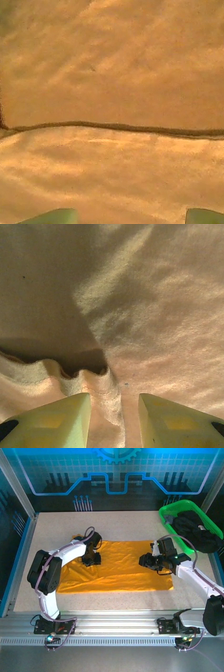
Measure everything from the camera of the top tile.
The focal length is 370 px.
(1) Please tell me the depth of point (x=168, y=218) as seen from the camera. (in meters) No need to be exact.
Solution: 0.24 m
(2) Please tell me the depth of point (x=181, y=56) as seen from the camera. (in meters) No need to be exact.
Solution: 0.22 m
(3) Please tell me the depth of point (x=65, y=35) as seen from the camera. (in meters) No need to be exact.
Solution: 0.28 m
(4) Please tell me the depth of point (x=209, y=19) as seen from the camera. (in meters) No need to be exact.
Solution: 0.21 m
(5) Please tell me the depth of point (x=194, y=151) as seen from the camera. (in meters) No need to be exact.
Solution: 0.22 m
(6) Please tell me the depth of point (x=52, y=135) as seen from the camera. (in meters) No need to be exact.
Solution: 0.30 m
